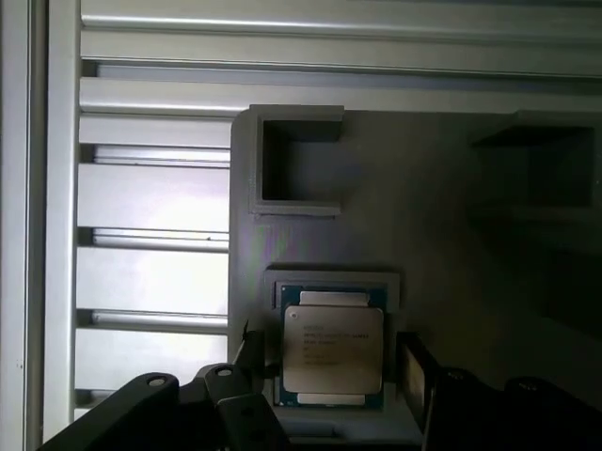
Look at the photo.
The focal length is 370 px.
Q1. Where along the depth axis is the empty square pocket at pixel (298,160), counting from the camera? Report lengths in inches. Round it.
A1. 7 in

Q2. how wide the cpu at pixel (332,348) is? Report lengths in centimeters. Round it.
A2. 4 cm

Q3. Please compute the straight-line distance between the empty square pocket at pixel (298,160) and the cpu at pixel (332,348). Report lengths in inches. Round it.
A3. 3 in

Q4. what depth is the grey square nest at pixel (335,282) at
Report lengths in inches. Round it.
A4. 6 in

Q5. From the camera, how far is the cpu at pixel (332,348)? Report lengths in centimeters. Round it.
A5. 16 cm

